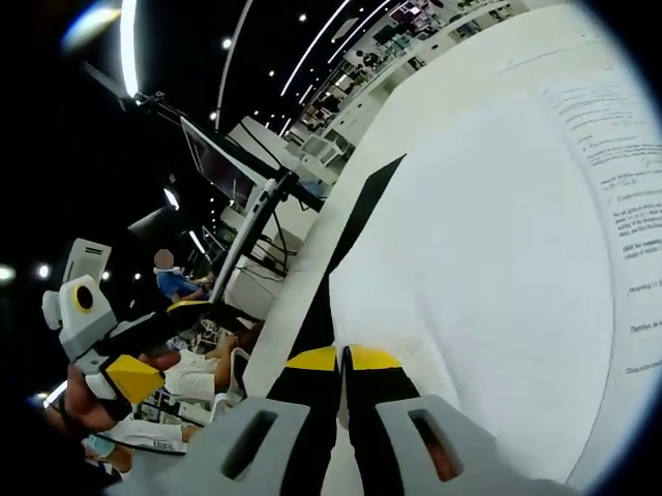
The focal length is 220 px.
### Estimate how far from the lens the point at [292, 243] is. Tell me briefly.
The camera sees the point at [292, 243] at a depth of 185.2 cm.

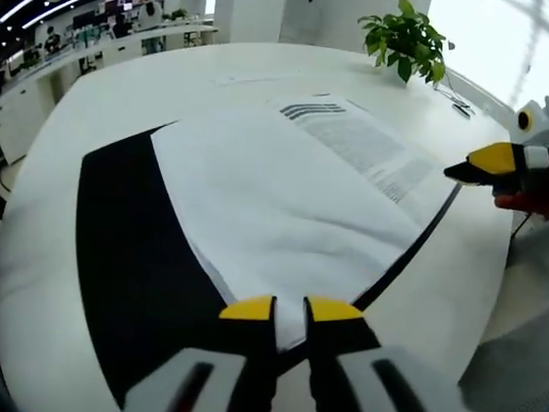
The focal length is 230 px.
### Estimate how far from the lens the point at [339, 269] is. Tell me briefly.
The camera sees the point at [339, 269] at a depth of 16.0 cm.

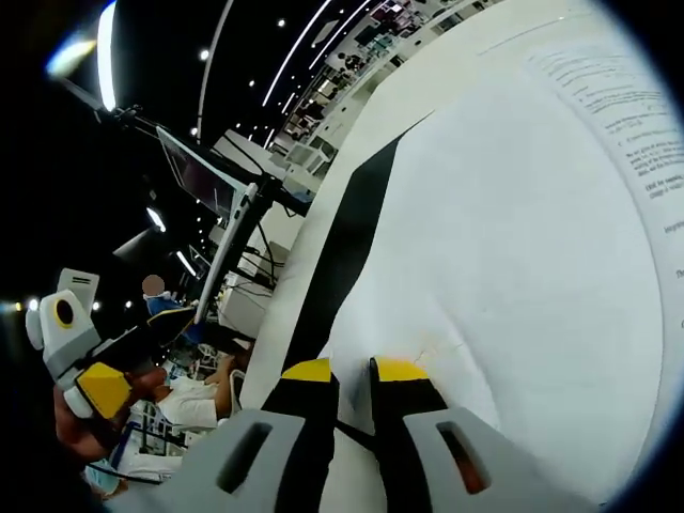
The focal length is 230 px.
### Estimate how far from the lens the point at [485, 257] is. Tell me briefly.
The camera sees the point at [485, 257] at a depth of 9.2 cm.

